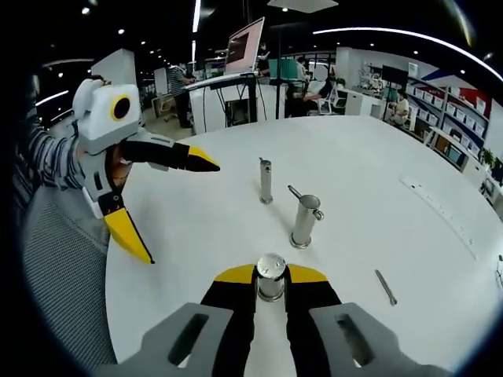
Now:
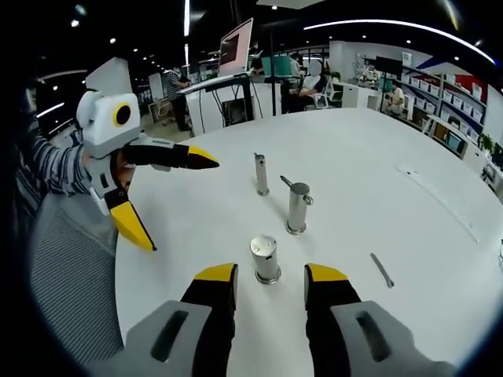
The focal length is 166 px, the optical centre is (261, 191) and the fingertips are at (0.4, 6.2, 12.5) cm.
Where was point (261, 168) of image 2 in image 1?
[266, 175]
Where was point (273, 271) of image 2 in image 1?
[278, 289]
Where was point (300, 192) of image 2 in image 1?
[310, 205]
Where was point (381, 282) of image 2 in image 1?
[384, 299]
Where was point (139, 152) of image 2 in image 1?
[136, 149]
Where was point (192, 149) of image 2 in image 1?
[193, 150]
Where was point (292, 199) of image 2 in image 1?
[300, 212]
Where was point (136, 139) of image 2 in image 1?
[134, 134]
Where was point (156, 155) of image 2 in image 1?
[154, 153]
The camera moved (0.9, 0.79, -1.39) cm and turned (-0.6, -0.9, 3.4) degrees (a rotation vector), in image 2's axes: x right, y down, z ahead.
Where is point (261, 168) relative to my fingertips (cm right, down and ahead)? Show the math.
In image 1: (266, 175)
Lens distortion: small
Corrected for the turn = (266, 175) rotated by (0.6, 0.9, -3.4) degrees = (268, 173)
Shift in x = 268 - 261 = 7 px, too small to triangulate
Depth ≈ 22.0 cm
Right of the camera = (x - centre x) · depth / focal length = (261 - 261) · 22.0 / 166 = 0.0 cm
Down from the camera = (y - centre y) · depth / focal length = (168 - 191) · 22.0 / 166 = -3.0 cm
From the fingertips = (right, down, depth) - fingertips = (0.0, -3.0, 22.0) - (0.4, 6.2, 12.5) = (-0.4, -9.2, 9.5) cm
If I closed now, would that point be between the fingertips? no
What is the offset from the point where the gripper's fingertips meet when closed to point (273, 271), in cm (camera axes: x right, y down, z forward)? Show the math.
In image 1: (278, 289)
Lens distortion: too large to triangulate
Depth ≈ 13.7 cm
Right of the camera ≈ 1.0 cm
Down from the camera ≈ 7.1 cm
From the fingertips = (right, down, depth) - fingertips = (1.0, 7.1, 13.7) - (0.4, 6.2, 12.5) = (0.6, 0.9, 1.2) cm
If I closed now, would that point be between the fingertips? maybe
